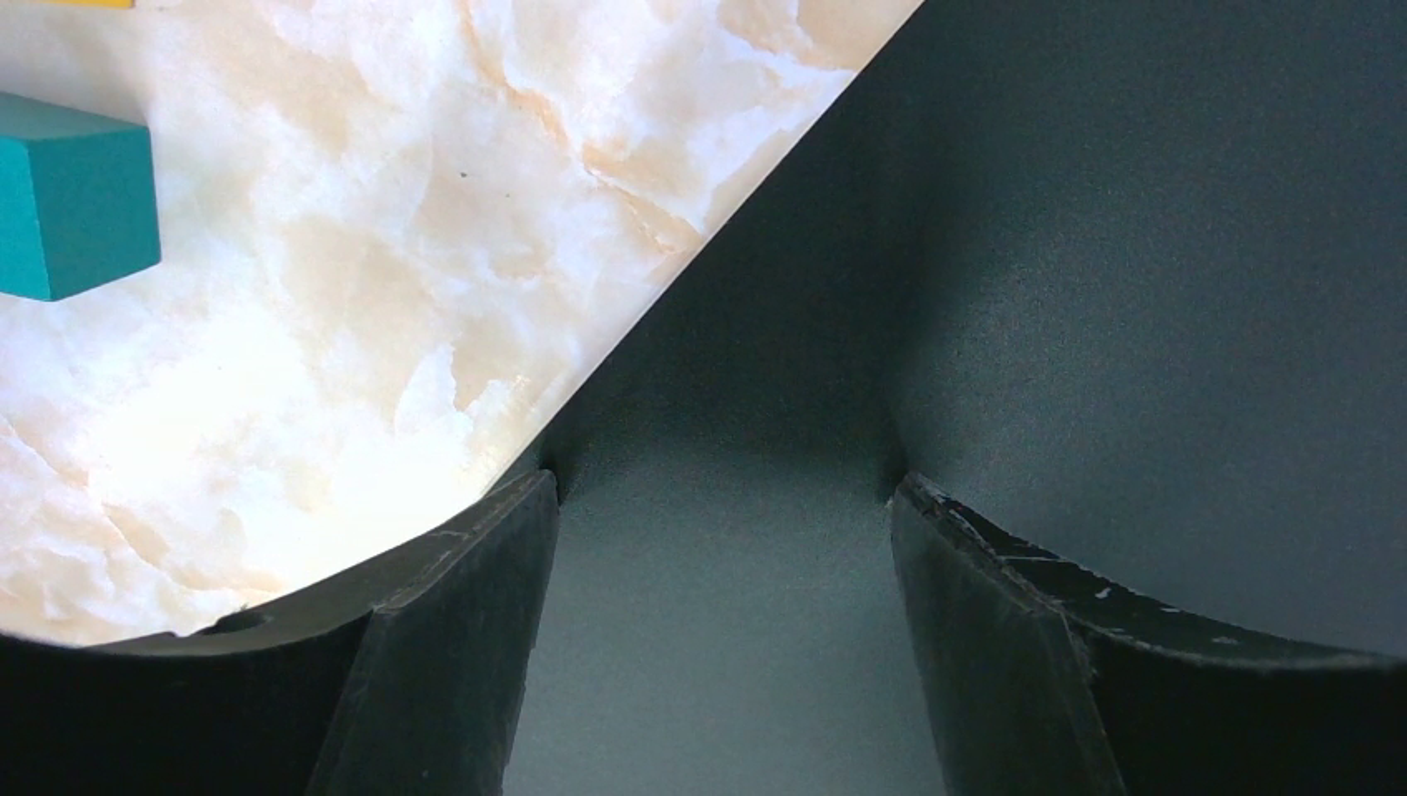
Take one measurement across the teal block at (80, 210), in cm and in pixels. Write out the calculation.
Real size ≈ 3.0 cm
Edges: (80, 111), (80, 292)
Size in the image = 292 - 111 = 181 px
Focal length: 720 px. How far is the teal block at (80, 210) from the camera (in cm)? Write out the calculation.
Distance = focal length × real size / size in the image = 720 × 3.0 / 181 = 11.9 cm
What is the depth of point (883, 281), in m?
0.134
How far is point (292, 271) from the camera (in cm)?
13.4
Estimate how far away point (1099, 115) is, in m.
0.121
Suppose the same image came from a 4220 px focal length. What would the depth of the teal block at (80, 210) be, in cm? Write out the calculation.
Distance = focal length × real size / size in the image = 4220 × 3.0 / 181 = 69.9 cm
